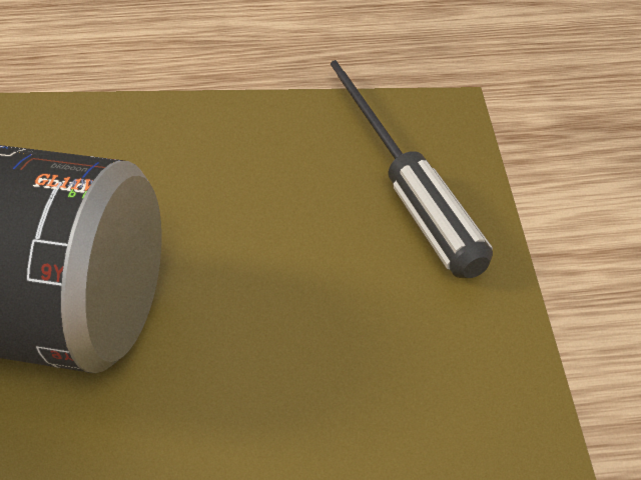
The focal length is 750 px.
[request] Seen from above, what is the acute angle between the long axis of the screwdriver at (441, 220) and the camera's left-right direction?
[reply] 69°
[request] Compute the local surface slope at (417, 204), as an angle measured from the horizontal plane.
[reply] 68°
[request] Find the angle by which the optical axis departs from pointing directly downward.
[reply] 44°
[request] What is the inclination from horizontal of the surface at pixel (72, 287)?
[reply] 63°
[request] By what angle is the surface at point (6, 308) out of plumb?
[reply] 21°
